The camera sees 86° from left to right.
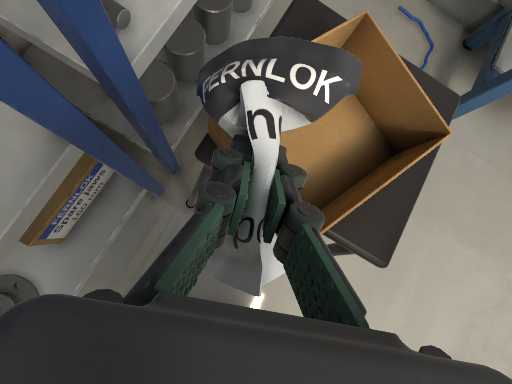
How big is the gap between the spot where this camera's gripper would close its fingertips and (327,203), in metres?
0.20

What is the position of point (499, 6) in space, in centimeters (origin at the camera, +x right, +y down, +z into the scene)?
(92.3, -70.3, 103.9)

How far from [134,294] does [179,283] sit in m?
0.01

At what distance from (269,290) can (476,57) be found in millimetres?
1276

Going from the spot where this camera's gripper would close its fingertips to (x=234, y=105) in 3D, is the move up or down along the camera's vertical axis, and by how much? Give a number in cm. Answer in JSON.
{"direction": "up", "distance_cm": 3.7}

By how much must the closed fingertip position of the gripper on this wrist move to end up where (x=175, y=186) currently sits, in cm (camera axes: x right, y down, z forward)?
(-25.8, -0.3, 70.8)

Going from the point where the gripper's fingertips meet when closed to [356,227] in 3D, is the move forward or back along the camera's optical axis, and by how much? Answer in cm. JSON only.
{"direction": "forward", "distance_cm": 18.2}

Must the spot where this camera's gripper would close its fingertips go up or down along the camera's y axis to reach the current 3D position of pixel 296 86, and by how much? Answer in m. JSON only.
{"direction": "up", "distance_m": 0.041}

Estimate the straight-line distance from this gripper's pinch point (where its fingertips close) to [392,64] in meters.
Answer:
0.23

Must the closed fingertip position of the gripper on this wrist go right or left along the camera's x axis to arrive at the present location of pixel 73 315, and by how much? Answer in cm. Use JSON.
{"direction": "left", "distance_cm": 2.6}

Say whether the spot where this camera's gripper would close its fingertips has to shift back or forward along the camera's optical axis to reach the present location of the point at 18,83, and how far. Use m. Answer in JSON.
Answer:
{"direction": "forward", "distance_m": 0.043}

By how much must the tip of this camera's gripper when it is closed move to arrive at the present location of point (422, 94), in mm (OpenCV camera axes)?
(176, -88, 119)

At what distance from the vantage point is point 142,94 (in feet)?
1.32

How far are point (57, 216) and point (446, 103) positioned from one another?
0.70 metres

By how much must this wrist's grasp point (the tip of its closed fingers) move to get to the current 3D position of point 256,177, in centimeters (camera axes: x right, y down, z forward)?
(0.0, 0.7, -3.2)

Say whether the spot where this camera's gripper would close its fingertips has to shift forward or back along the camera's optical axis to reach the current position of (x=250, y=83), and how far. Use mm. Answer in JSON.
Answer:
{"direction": "back", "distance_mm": 27}

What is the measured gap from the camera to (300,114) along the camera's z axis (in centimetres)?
16.4

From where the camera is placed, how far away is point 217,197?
0.349ft

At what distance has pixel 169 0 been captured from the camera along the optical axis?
361 mm

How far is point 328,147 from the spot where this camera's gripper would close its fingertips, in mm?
214
